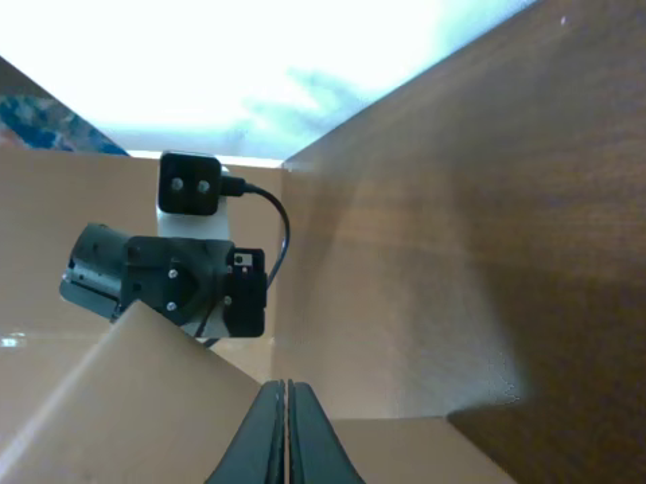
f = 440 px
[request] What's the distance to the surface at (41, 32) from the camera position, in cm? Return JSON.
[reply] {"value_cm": 33.1}
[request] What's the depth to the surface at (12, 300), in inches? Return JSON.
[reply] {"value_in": 34.9}
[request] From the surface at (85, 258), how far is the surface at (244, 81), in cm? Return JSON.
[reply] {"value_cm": 23.6}
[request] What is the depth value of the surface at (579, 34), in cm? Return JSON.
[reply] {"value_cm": 21.9}
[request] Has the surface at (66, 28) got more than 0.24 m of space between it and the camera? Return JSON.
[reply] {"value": true}
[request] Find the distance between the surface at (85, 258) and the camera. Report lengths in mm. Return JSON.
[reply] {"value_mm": 337}
